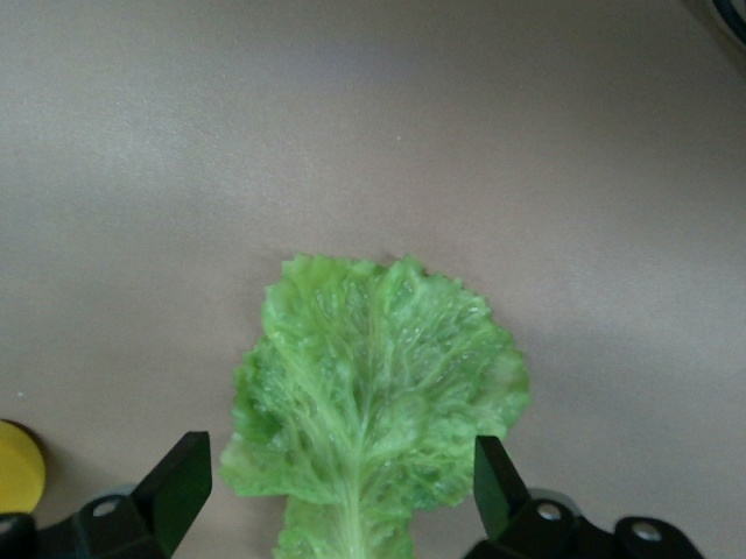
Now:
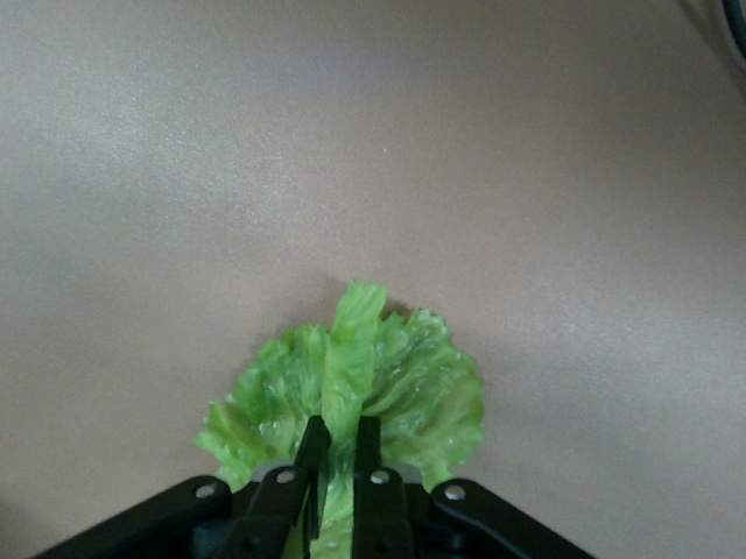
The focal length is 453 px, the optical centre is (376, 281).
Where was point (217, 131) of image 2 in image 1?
[247, 133]
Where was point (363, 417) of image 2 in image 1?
moved
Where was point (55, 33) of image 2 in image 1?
[97, 57]
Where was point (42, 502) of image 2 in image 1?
[125, 469]
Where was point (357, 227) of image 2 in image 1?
[378, 210]
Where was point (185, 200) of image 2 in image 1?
[224, 198]
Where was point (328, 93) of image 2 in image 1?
[343, 90]
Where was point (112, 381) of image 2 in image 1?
[174, 362]
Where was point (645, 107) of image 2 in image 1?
[634, 78]
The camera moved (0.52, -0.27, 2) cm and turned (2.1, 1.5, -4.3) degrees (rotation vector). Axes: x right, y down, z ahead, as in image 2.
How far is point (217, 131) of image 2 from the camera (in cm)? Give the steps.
In image 1: (247, 133)
Lens distortion: small
With the camera's turn undone = (247, 133) rotated by (-2.1, -1.5, 4.3) degrees = (247, 141)
Shift in x = 247 - 217 = 30 px
Pixels from centre = 247 - 376 = -129 px
Depth = (focal length * move right - pixels from centre * move ahead) / shift = (453 * 0.52 - (-129) * 2) / 30 = (235.56 - (-258)) / 30 = 493.56 / 30 = 16.5 cm
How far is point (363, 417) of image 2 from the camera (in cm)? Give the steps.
In image 1: it moved, so can't triangulate
Estimated depth ~ 15.4 cm
